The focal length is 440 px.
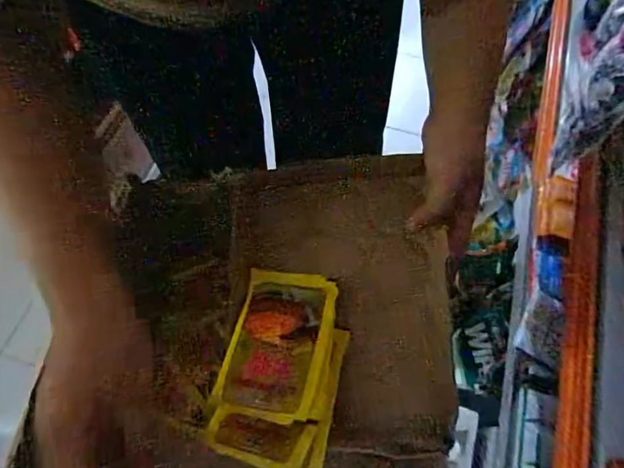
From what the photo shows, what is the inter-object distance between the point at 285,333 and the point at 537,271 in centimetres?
41.7

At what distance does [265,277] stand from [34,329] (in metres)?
1.14

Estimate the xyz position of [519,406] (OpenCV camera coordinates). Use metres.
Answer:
(0.250, 0.209, 0.545)

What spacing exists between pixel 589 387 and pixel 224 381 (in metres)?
0.33

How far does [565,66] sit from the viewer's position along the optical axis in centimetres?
79.4

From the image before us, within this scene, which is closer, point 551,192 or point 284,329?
point 284,329

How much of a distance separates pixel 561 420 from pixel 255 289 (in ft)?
1.04

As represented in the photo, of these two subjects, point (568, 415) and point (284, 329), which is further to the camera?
point (568, 415)

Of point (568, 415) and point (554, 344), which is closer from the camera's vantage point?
point (568, 415)

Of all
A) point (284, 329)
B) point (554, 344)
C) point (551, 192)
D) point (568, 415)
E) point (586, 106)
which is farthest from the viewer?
point (551, 192)

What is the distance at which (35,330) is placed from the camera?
4.017ft

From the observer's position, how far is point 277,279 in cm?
38.7

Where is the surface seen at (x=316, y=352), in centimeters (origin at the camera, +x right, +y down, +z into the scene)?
(0.3, 9.1, 34.3)

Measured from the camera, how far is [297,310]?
0.37m

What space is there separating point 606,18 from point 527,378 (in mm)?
420

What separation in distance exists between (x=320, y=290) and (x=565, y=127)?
357 mm

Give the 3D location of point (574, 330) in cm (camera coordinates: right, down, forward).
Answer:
(26.3, 9.7, 45.3)

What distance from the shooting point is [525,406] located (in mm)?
540

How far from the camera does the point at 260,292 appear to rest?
1.255ft

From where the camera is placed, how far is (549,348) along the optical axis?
55.2 centimetres

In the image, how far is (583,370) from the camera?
1.405 ft

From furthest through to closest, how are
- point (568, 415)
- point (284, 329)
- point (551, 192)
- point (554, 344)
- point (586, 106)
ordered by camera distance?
point (551, 192), point (554, 344), point (586, 106), point (568, 415), point (284, 329)

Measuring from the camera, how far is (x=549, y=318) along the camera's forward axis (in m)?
0.57
